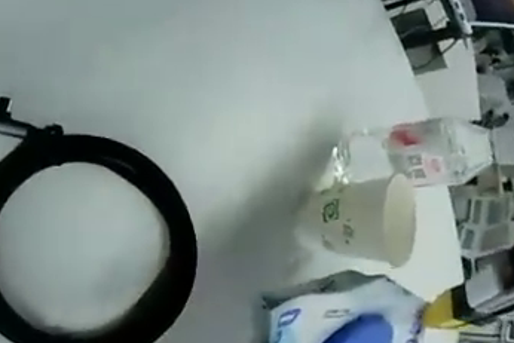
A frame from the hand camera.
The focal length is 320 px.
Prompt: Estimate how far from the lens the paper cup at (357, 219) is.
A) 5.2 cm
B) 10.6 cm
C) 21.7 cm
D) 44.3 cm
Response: C

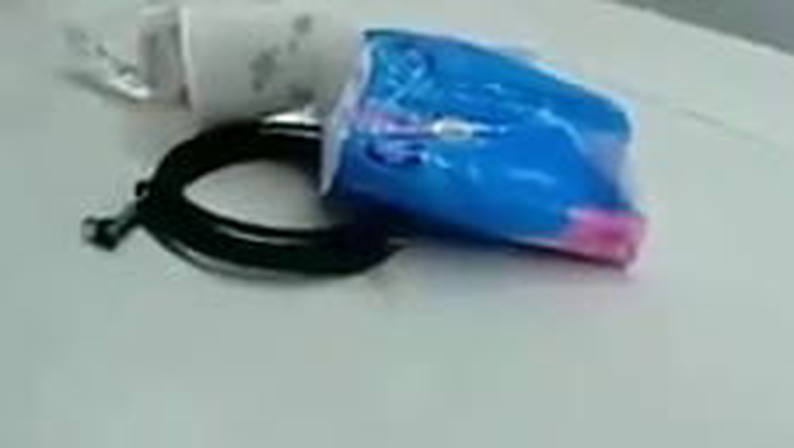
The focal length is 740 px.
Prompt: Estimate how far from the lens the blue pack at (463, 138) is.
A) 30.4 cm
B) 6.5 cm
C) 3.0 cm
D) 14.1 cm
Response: A

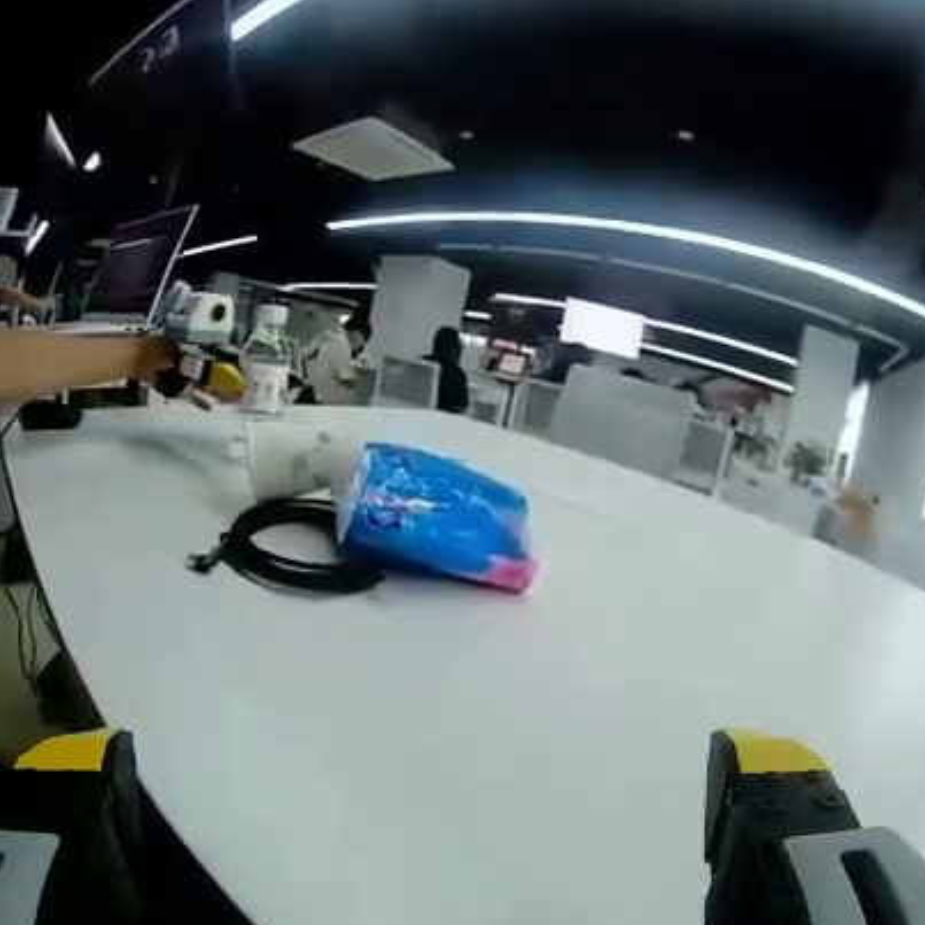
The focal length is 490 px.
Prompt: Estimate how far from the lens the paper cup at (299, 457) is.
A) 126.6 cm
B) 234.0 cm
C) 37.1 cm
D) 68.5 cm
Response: C

